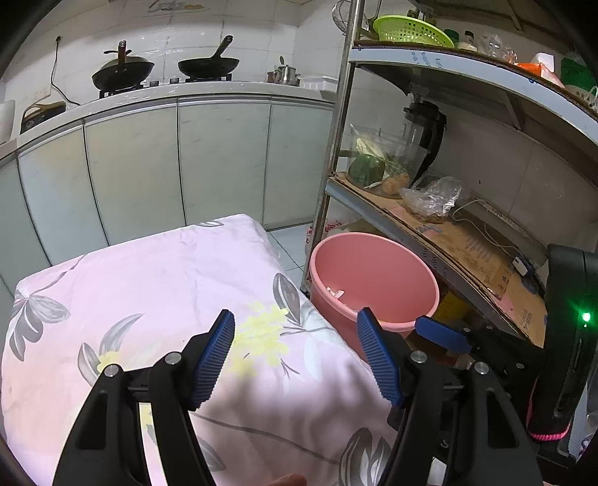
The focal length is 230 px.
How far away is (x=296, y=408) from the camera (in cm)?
18.5

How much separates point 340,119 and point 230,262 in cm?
46.6

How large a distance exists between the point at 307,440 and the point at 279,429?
2.9 centimetres

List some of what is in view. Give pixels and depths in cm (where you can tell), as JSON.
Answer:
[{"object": "bucket", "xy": [392, 277], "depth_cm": 43.5}, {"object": "floral cloth", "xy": [168, 284], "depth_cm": 28.6}, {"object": "white scrap", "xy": [336, 294]}, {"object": "steel rack", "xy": [467, 239], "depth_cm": 42.0}]

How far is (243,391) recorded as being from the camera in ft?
0.634

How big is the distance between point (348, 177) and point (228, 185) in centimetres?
59.0

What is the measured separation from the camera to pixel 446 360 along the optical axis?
0.542 m

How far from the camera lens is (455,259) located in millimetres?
356

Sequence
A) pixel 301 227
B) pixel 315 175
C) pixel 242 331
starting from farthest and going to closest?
pixel 301 227
pixel 315 175
pixel 242 331

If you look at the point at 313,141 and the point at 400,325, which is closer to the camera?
the point at 400,325

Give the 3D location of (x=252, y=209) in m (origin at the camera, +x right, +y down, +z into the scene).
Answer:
(-0.220, -0.222, 1.106)

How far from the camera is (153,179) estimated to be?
0.759 metres

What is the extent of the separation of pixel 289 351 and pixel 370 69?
67.1 centimetres

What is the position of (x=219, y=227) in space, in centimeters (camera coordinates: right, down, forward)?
(-13.7, -4.7, 38.8)

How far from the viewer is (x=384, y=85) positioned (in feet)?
2.370

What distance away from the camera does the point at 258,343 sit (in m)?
0.242

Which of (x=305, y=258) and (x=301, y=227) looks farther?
(x=301, y=227)

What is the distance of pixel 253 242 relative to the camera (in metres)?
0.369
